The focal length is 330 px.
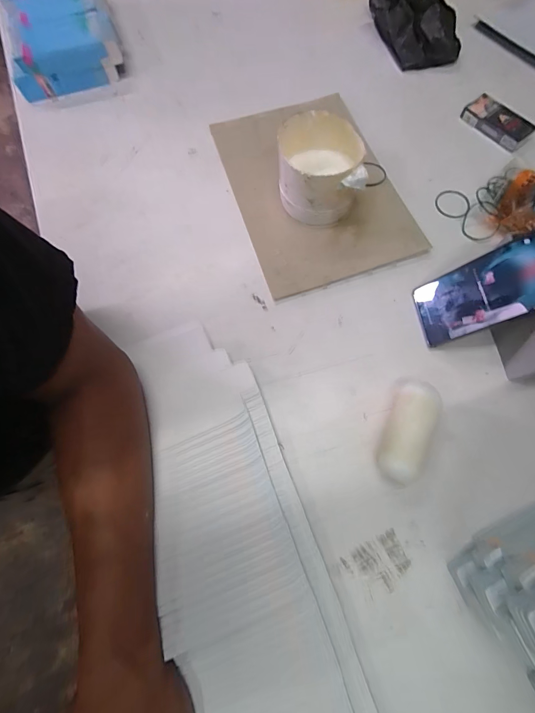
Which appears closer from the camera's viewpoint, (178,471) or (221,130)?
(178,471)

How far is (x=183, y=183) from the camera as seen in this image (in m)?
0.48

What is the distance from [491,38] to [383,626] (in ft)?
2.82

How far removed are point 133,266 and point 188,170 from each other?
0.18 m

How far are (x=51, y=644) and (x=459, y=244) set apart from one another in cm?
128.2

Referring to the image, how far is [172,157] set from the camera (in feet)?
1.62

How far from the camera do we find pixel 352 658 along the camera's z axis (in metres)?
0.29

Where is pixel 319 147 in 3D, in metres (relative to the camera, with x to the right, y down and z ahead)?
(0.068, -0.269, 0.411)

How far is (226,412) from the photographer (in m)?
0.35

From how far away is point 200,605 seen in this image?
0.980ft

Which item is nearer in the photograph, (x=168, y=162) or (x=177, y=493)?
(x=177, y=493)

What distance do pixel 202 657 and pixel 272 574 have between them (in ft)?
0.27

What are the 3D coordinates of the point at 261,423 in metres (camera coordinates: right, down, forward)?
(-0.005, 0.067, 0.343)

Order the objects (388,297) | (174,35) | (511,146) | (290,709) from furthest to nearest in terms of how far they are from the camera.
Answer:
(174,35), (511,146), (388,297), (290,709)

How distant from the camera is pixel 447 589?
1.000ft

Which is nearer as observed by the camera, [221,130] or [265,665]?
[265,665]

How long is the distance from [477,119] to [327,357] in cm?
43.4

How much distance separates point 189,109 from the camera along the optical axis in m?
0.52

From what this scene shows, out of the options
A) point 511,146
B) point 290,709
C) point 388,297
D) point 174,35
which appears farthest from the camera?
point 174,35

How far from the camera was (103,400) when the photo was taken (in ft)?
0.99

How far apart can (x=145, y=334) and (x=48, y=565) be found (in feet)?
3.05

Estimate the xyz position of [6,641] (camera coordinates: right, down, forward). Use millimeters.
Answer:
(-658, 717, 923)

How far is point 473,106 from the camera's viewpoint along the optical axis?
45.7 cm
